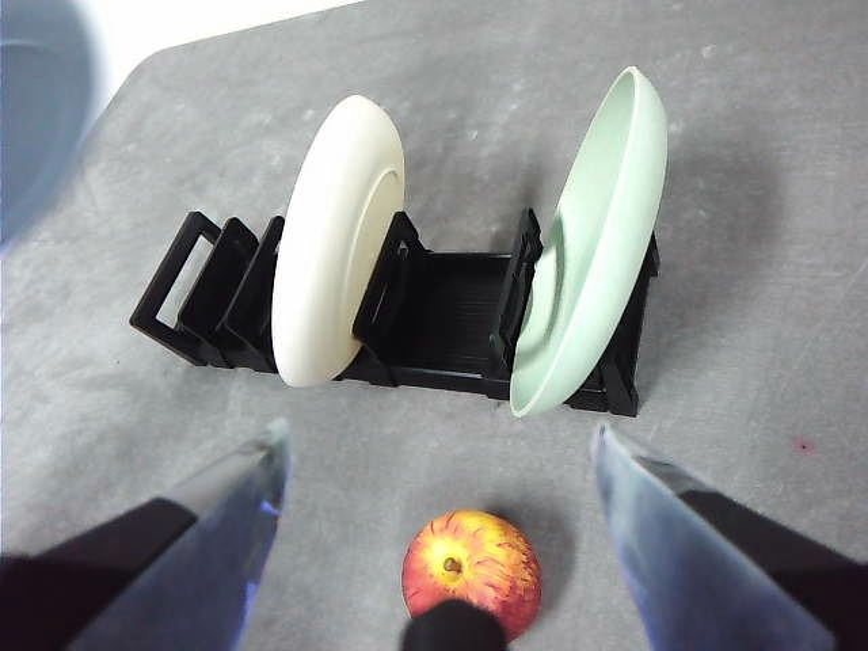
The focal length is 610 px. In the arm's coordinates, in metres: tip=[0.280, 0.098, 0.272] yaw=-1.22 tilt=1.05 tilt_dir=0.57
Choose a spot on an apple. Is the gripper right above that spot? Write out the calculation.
Apple: pixel (471, 564)
Going straight down, the gripper lands at: (609, 643)
Offset right in the picture ≈ -0.057 m
Offset up in the picture ≈ 0.030 m
Picture right, in the arm's axes = (cos(yaw), sin(yaw)) = (cos(-1.22), sin(-1.22)) = (0.344, -0.939)
Picture up, in the arm's axes = (-sin(yaw), cos(yaw)) = (0.939, 0.344)
Move = offset right × picture right + offset up × picture up = -0.057 × (0.344, -0.939) + 0.030 × (0.939, 0.344) = (0.009, 0.064) m
Target = tip + move = (0.280, 0.098) + (0.009, 0.064) = (0.289, 0.162) m
Length of the move = √(0.009² + 0.064²) = 0.065 m
Lined up (within 0.02 m)? 0.065 ≥ 0.02, so no
